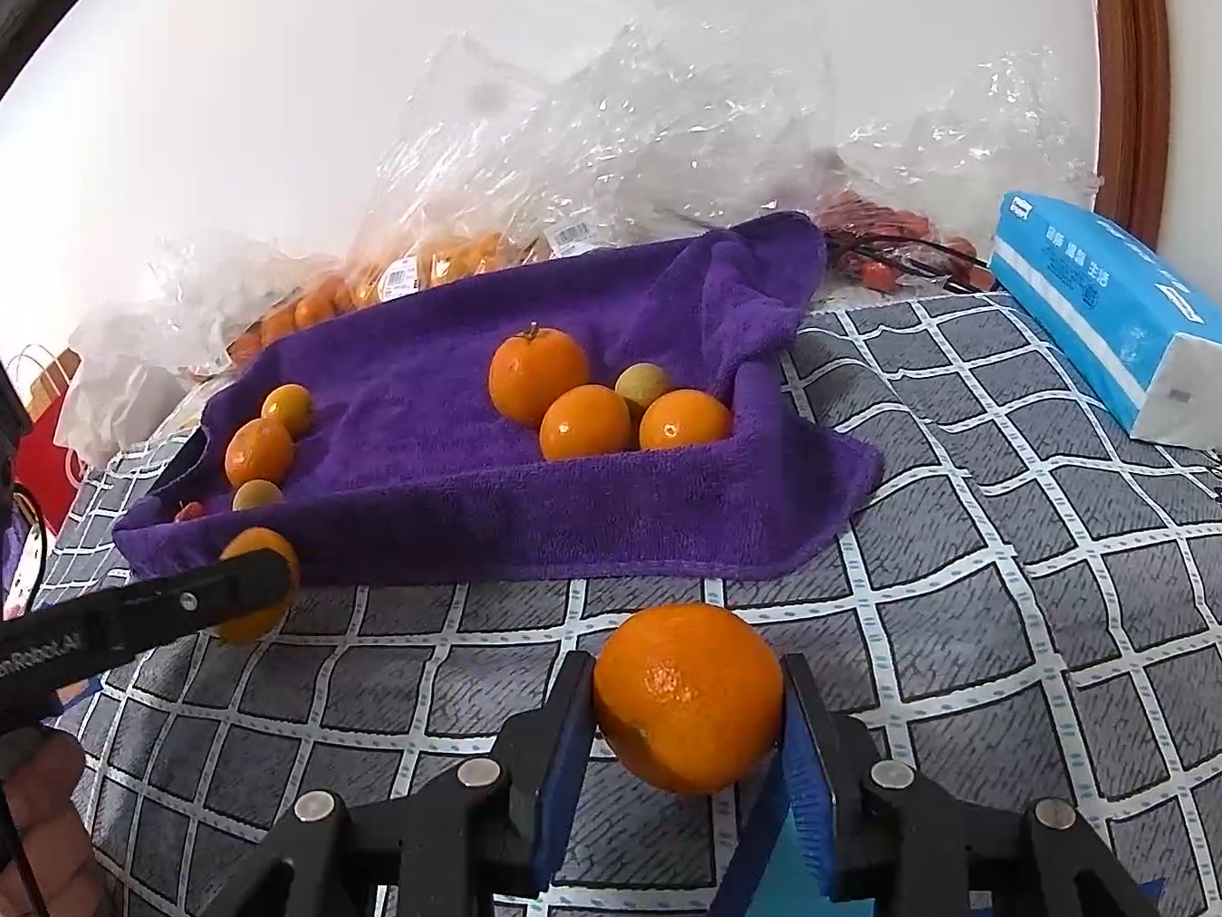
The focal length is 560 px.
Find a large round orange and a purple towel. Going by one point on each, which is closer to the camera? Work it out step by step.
Large round orange: pixel (687, 685), depth: about 9.7 cm
Purple towel: pixel (410, 485), depth: about 15.9 cm
Depths: 9.7 < 15.9
Closer to the camera: large round orange
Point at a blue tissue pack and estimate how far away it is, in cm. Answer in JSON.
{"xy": [1084, 267], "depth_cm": 18.4}
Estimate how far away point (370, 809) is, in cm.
6.9
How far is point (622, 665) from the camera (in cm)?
10.3
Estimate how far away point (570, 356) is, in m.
0.214
